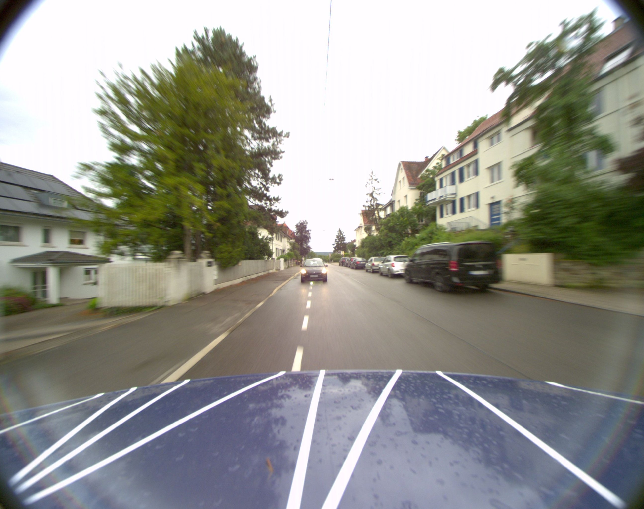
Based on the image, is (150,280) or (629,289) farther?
(629,289)

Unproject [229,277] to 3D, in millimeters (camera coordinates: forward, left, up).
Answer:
(11410, 4727, -1020)

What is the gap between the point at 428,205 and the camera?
91.5 feet

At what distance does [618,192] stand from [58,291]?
28768 millimetres

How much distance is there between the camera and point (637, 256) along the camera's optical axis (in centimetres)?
764

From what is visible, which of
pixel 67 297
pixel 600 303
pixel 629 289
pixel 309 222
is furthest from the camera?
pixel 309 222

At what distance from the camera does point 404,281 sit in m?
12.7

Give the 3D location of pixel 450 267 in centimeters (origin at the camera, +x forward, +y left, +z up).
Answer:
(813, -459, -37)

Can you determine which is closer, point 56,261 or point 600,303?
point 600,303

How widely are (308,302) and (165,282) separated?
14.8 feet

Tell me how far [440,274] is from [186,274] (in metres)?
9.16

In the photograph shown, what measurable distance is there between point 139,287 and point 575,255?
1482 centimetres

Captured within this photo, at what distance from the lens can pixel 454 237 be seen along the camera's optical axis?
14.8 m

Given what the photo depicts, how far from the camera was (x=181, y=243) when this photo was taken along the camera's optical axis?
11101 millimetres

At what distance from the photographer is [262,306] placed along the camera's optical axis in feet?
25.2

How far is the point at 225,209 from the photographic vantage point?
8798 millimetres

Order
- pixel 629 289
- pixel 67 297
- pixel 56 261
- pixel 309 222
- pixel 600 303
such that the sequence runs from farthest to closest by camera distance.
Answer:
pixel 309 222
pixel 67 297
pixel 56 261
pixel 629 289
pixel 600 303

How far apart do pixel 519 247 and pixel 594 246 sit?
2740 millimetres

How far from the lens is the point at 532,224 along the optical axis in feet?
29.6

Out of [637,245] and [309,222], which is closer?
[637,245]

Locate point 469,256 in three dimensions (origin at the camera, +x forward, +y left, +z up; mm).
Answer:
(7902, -5104, 22)

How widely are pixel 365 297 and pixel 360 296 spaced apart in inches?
8.6

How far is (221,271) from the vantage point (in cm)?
1015
